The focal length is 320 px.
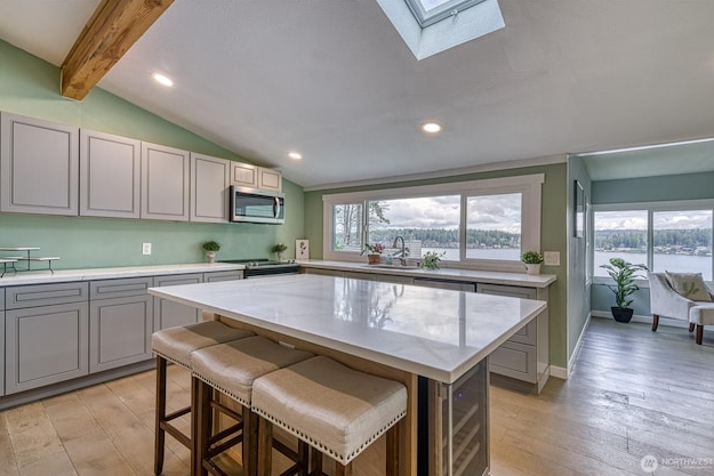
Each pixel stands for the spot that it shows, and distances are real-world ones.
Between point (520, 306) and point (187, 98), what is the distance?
3.27 meters

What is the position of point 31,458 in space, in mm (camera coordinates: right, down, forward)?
(-1812, 1228, 1785)

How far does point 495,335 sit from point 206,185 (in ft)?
11.2

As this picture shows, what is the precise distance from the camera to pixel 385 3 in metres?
1.78

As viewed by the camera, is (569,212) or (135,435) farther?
(569,212)

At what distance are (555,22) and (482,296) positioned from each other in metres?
1.46

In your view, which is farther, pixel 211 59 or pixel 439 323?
pixel 211 59

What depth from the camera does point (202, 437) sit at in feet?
4.85

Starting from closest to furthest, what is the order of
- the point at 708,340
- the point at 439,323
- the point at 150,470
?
the point at 439,323
the point at 150,470
the point at 708,340

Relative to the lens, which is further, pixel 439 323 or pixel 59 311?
pixel 59 311

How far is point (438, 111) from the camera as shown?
2531 millimetres

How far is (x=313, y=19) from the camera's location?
6.24 feet

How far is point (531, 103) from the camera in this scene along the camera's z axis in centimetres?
227

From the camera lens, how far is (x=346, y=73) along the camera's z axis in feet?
7.50

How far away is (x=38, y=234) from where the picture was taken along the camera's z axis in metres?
2.74

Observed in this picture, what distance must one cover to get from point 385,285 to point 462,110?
150cm

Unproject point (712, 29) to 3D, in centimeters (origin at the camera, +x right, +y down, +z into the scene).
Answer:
(174, -102, 155)

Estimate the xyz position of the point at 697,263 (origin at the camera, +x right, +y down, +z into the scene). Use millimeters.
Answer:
(4793, 353, 4441)

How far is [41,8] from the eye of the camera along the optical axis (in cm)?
224

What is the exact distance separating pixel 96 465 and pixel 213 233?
255cm

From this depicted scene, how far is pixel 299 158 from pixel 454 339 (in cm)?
340

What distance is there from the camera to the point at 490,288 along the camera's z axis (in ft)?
9.02

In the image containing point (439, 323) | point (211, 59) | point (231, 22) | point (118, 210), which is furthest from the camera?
point (118, 210)
